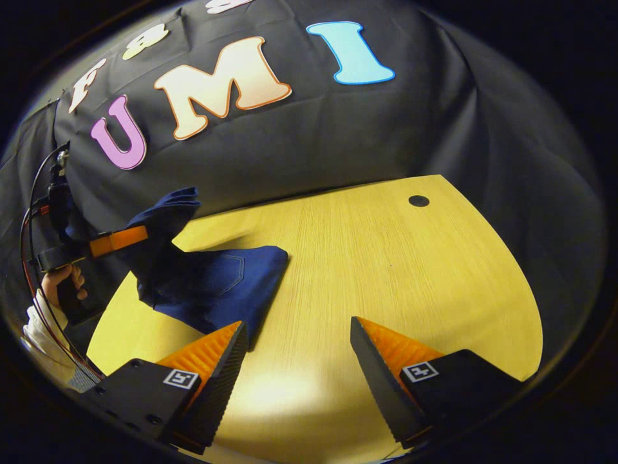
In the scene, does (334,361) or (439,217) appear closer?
(334,361)

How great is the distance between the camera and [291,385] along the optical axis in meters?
0.217

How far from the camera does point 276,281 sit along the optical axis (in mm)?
387

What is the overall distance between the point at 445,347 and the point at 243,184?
2.178 ft

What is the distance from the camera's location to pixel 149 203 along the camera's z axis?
0.635 m

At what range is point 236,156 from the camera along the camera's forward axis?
0.531 metres

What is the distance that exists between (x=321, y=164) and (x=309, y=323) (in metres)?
0.460

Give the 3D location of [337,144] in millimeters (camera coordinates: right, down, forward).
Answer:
(81, -270, 515)

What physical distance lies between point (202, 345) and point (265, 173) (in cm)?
55.0

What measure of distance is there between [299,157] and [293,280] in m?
0.372

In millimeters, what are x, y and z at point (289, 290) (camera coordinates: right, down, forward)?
(-36, 123, 370)

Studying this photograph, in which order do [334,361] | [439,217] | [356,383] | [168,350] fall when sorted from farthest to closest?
[439,217]
[168,350]
[334,361]
[356,383]

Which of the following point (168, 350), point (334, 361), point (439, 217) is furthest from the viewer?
point (439, 217)

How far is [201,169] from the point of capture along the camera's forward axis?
55.3 cm

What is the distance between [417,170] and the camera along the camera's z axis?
1.863 ft

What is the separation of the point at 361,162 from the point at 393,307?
447mm

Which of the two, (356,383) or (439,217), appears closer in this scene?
(356,383)

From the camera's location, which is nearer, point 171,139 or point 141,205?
point 171,139

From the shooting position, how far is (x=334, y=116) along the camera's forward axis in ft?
1.515

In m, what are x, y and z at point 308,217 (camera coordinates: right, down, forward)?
(-0.002, -0.044, 0.552)

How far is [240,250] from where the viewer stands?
44.5 centimetres

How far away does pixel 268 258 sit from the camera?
40.8 cm

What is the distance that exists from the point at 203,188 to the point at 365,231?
524 millimetres
